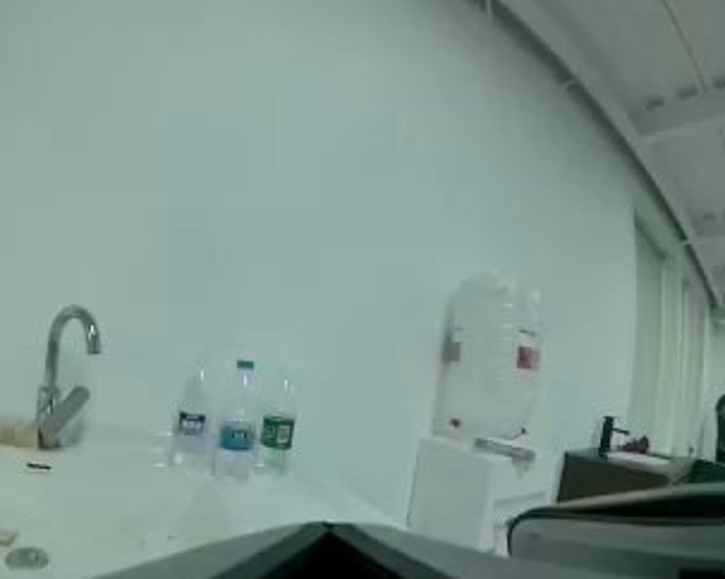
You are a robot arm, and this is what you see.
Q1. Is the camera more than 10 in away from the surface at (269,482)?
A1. yes

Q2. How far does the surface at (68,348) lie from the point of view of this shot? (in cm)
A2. about 54.8 cm

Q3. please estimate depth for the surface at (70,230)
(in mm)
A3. about 574 mm

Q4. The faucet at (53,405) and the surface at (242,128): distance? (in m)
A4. about 0.708 m

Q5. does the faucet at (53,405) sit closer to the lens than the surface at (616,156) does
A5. yes

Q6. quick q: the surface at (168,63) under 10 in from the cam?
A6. no

